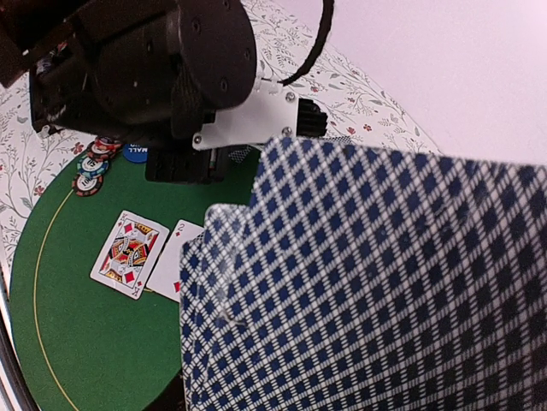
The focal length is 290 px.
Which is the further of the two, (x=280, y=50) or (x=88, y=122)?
(x=280, y=50)

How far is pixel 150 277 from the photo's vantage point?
0.269m

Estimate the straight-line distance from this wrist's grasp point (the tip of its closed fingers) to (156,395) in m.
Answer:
0.207

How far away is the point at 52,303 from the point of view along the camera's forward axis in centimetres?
22.4

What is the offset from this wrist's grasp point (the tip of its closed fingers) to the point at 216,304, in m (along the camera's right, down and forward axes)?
(-0.013, -0.032, -0.037)

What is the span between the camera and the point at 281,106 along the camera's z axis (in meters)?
0.186

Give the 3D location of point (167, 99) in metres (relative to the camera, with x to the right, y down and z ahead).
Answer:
(-0.041, -0.040, 0.101)

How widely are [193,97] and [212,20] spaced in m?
0.032

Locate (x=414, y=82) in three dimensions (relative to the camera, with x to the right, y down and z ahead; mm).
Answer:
(275, -239, 497)

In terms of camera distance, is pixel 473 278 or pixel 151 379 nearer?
pixel 473 278

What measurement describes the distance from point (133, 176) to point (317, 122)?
0.235m

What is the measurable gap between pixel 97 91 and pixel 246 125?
0.099 m

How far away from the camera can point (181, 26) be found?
8.2 centimetres

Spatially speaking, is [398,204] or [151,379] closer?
[398,204]

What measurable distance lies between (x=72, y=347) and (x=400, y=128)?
0.597 meters

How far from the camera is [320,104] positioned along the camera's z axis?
0.473 metres

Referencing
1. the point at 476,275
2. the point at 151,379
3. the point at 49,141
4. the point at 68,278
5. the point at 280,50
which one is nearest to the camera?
the point at 476,275

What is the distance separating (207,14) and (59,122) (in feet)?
0.324

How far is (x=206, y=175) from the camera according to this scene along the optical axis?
0.208 meters

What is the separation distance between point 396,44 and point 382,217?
59.3cm

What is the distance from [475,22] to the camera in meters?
0.342

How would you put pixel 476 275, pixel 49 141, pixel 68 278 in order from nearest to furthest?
pixel 476 275 < pixel 68 278 < pixel 49 141

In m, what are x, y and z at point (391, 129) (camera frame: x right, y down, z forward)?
(0.213, -0.136, 0.494)

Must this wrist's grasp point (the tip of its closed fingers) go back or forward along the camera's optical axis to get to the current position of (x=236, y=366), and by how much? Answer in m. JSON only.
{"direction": "back", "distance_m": 0.039}

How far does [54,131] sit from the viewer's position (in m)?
0.315

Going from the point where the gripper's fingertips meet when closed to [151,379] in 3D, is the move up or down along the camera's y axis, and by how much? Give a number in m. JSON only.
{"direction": "down", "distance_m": 0.112}

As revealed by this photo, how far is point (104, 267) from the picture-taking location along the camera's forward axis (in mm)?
259
